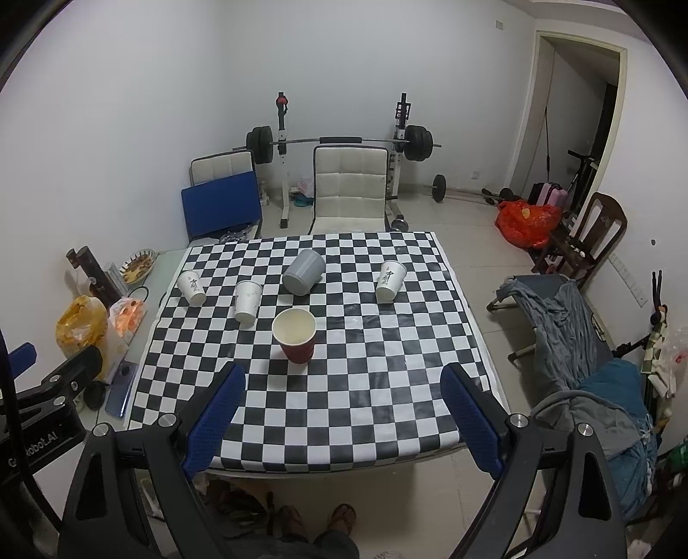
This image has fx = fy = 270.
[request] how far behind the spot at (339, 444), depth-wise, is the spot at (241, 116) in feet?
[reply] Just about 4.7 feet.
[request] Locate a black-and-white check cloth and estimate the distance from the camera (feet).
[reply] (366, 387), 1.8 feet
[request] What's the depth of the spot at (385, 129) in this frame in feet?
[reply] 7.1 feet.
